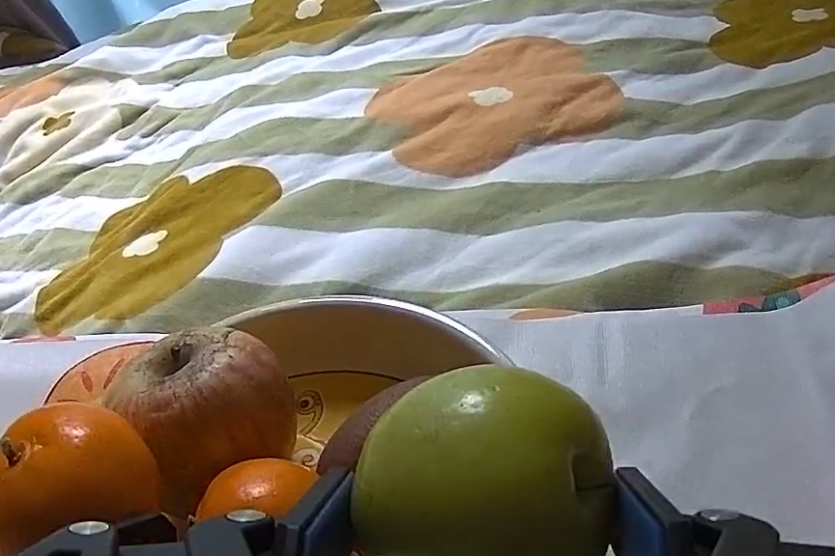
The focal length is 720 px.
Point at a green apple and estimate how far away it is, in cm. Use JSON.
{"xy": [485, 486], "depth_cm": 11.4}
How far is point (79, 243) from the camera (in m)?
0.77
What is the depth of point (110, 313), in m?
0.64
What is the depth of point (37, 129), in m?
0.97
